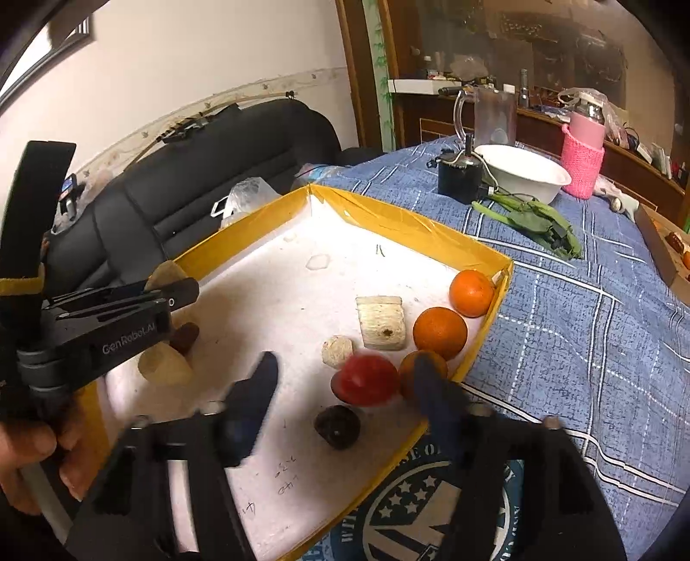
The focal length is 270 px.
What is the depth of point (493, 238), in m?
0.233
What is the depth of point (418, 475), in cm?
11.7
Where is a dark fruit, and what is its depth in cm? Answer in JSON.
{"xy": [337, 426], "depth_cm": 12.8}
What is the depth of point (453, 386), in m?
0.085
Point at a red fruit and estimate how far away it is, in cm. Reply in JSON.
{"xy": [365, 379], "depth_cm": 14.4}
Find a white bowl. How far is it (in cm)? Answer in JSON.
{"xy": [524, 170], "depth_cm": 30.8}
